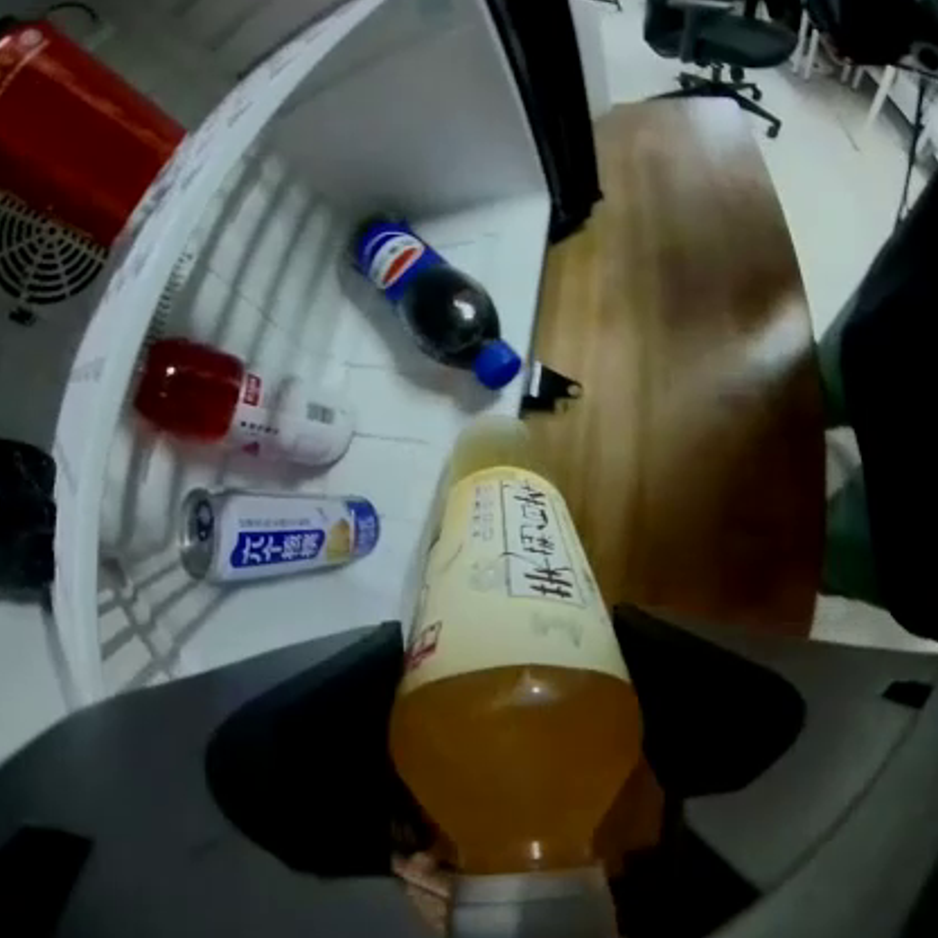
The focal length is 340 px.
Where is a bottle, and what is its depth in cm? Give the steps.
Position in the image: (445, 310)
Opposite edges: (409, 326), (469, 279)
Size in the image = sqrt((469 - 409)^2 + (326 - 279)^2) = 76 px
True size ≈ 5.1 cm
Depth = focal length * true size / size in the image = 340 * 5.1 / 76 = 22.8 cm
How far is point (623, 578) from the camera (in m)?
0.25
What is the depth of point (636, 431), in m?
0.27
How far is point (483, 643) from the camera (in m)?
0.06
